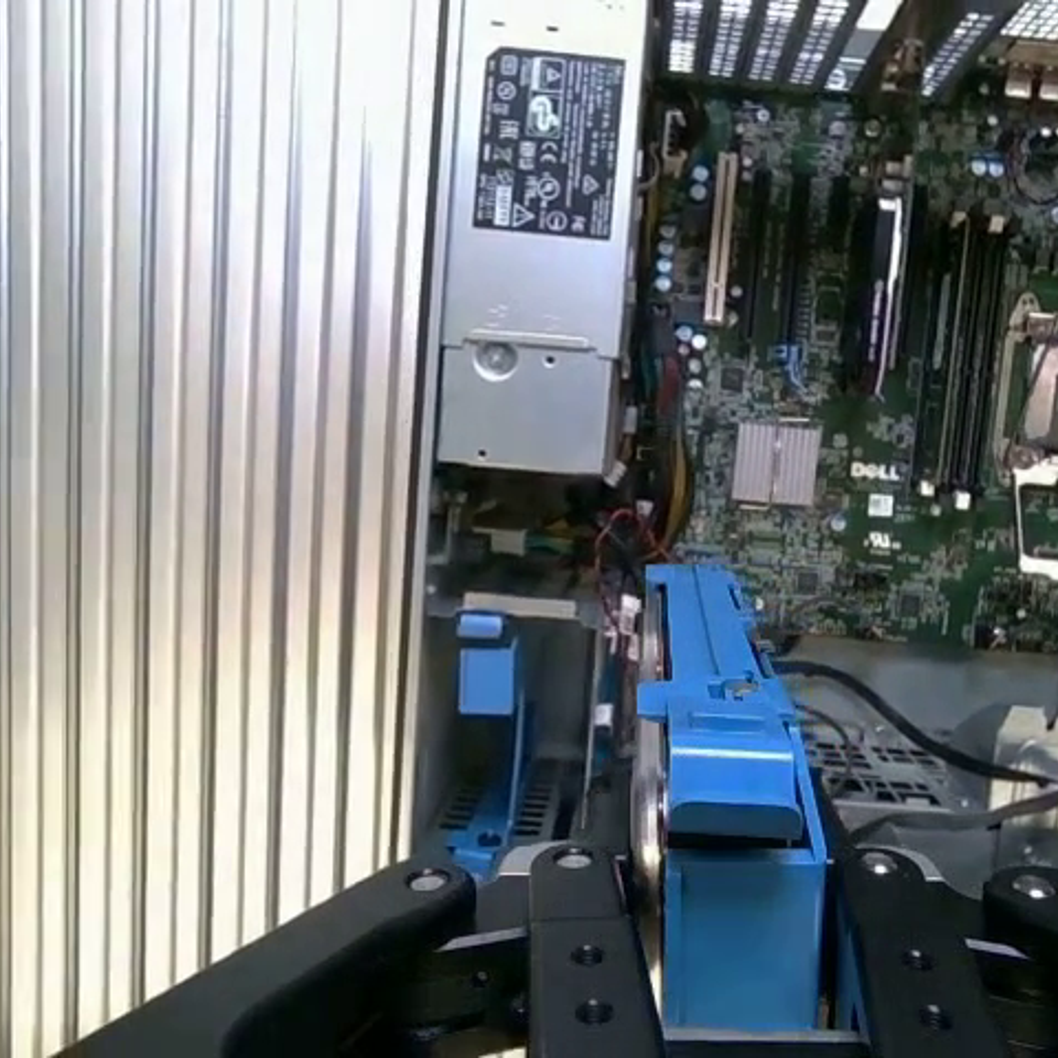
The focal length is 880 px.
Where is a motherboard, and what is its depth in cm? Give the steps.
Pixel: (948, 325)
Opposite edges: (923, 639), (964, 98)
Size in the image = √((964 − 923)² + (639 − 98)²) = 543 px
Actual size ≈ 29.2 cm
Depth = focal length × actual size ÷ size in the image = 880 × 29.2 ÷ 543 = 47.3 cm
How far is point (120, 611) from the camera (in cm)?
52.0
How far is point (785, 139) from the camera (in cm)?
46.3
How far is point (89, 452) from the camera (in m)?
0.513
